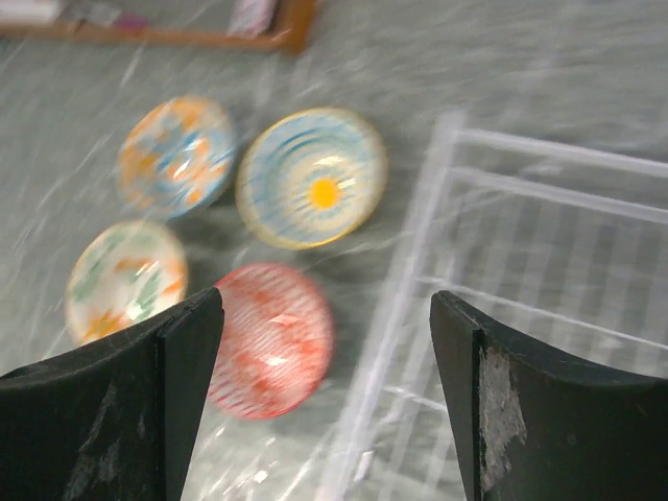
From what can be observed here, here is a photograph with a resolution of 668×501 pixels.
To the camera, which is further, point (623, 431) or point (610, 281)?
point (610, 281)

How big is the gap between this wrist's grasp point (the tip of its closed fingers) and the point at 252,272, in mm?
202

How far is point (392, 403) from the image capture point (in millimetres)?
336

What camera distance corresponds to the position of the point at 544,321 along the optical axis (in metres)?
0.325

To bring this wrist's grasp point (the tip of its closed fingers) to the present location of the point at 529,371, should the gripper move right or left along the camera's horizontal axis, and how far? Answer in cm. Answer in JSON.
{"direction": "right", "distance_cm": 3.7}

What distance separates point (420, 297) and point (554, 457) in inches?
11.37

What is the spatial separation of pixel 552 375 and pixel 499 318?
28.3 centimetres

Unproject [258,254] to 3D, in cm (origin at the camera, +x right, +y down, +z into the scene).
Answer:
(-8.1, 0.6, 39.8)

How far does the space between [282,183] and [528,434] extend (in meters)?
0.340

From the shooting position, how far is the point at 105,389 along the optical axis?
7.5 centimetres

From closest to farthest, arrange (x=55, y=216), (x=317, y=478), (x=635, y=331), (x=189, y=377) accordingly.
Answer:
(x=189, y=377) < (x=635, y=331) < (x=317, y=478) < (x=55, y=216)

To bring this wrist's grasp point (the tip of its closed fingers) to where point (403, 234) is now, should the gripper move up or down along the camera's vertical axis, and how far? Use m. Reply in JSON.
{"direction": "up", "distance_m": 0.029}

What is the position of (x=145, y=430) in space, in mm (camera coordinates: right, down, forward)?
(-44, 41, 90)

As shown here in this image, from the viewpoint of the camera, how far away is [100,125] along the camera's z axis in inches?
19.19

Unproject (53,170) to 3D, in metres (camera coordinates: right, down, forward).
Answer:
(-0.347, -0.093, 0.489)

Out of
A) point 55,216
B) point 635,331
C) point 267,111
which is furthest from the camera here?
point 55,216

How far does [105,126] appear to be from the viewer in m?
0.485

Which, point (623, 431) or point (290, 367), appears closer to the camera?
point (623, 431)

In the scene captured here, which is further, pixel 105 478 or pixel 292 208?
pixel 292 208

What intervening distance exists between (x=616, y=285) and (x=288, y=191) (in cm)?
28.6

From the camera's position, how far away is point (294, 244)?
338mm

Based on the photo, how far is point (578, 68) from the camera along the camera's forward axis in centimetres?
36.7

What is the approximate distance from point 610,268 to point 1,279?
623 millimetres

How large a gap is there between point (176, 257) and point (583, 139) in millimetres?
368

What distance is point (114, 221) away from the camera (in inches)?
17.66

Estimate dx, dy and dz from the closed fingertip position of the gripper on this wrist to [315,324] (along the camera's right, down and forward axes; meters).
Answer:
(-0.019, 0.048, 0.199)

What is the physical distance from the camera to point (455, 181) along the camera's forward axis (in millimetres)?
369
